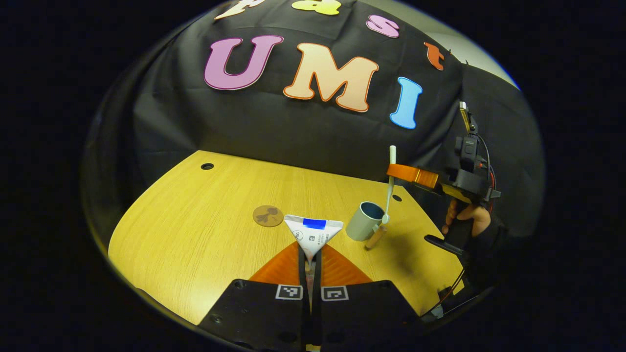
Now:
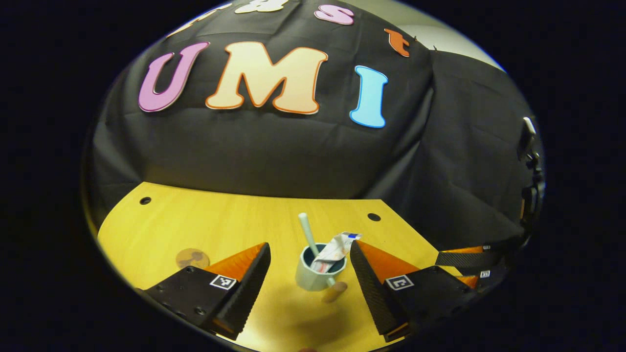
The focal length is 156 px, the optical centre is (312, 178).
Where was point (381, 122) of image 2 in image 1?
[412, 125]
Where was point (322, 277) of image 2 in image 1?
[370, 225]
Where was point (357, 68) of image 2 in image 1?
[399, 79]
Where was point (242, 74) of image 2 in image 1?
[314, 73]
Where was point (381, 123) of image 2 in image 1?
[412, 125]
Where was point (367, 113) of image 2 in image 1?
[403, 117]
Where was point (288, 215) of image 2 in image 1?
[336, 187]
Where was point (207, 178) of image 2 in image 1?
[270, 152]
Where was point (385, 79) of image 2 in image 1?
[420, 90]
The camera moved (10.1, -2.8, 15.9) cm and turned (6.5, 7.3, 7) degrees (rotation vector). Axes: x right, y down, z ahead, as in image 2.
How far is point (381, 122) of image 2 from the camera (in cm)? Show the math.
In image 1: (412, 125)
Lens distortion: too large to triangulate
Depth by eye ≈ 52.5 cm
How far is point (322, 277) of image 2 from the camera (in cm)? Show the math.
In image 1: (370, 225)
Lens distortion: too large to triangulate
Depth by eye ≈ 20.0 cm
